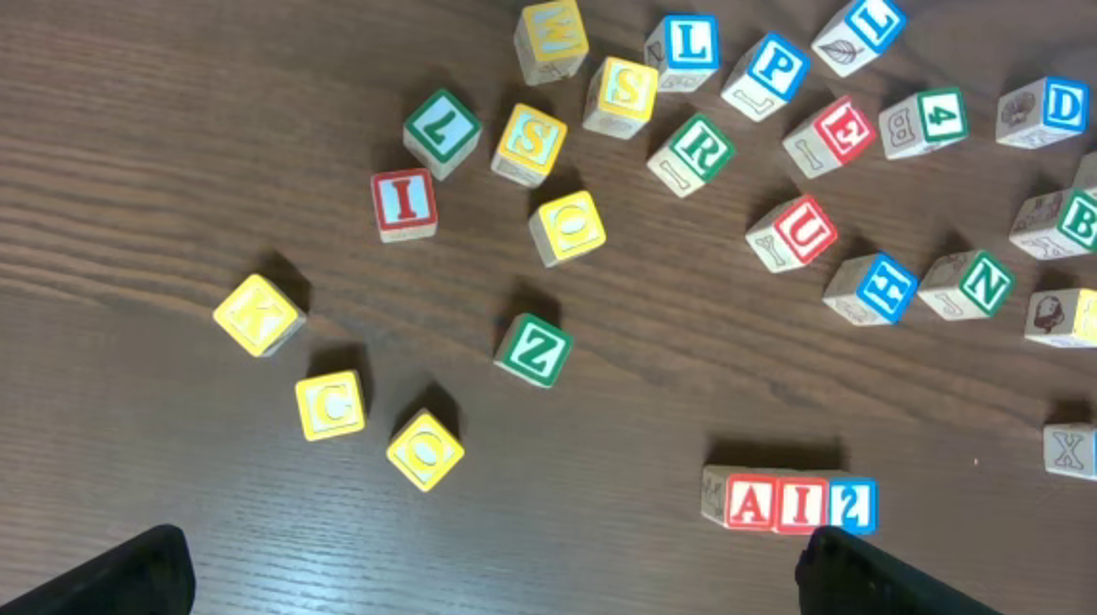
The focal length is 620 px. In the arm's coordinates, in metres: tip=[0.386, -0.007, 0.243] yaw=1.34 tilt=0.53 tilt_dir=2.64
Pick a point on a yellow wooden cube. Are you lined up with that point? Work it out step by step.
Yellow wooden cube: pixel (423, 451)
Where the gripper would land: (421, 432)
Gap right in the image ≈ 0.001 m
Gap up in the image ≈ -0.010 m
Image right, in the arm's axes = (cos(yaw), sin(yaw)) = (cos(1.34), sin(1.34)) = (0.229, 0.973)
Image up, in the arm's axes = (-sin(yaw), cos(yaw)) = (-0.973, 0.229)
Move = gap right · image right + gap up · image up = 0.001 · (0.229, 0.973) + (-0.010) · (-0.973, 0.229) = (0.010, -0.001) m
Goal = tip + move = (0.386, -0.007) + (0.010, -0.001) = (0.396, -0.008) m
Distance to move = √(0.010² + (-0.001)²) = 0.010 m
Lined up (within 0.02 m)? 0.010 < 0.02, so yes
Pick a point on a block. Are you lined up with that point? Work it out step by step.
Block: pixel (258, 316)
Where the gripper would land: (421, 432)
Gap right in the image ≈ -0.080 m
Gap up in the image ≈ 0.057 m
Image right, in the arm's axes = (cos(yaw), sin(yaw)) = (cos(1.34), sin(1.34)) = (0.229, 0.973)
Image up, in the arm's axes = (-sin(yaw), cos(yaw)) = (-0.973, 0.229)
Move = gap right · image right + gap up · image up = -0.080 · (0.229, 0.973) + 0.057 · (-0.973, 0.229) = (-0.074, -0.065) m
Goal = tip + move = (0.386, -0.007) + (-0.074, -0.065) = (0.312, -0.072) m
Distance to move = √((-0.074)² + (-0.065)²) = 0.098 m
Lined up (within 0.02 m)? 0.098 ≥ 0.02, so no
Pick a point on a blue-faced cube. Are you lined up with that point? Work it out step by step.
Blue-faced cube: pixel (874, 285)
Where the gripper would land: (421, 432)
Gap right in the image ≈ 0.253 m
Gap up in the image ≈ 0.081 m
Image right, in the arm's axes = (cos(yaw), sin(yaw)) = (cos(1.34), sin(1.34)) = (0.229, 0.973)
Image up, in the arm's axes = (-sin(yaw), cos(yaw)) = (-0.973, 0.229)
Move = gap right · image right + gap up · image up = 0.253 · (0.229, 0.973) + 0.081 · (-0.973, 0.229) = (-0.021, 0.265) m
Goal = tip + move = (0.386, -0.007) + (-0.021, 0.265) = (0.365, 0.258) m
Distance to move = √((-0.021)² + 0.265²) = 0.266 m
Lined up (within 0.02 m)? 0.266 ≥ 0.02, so no
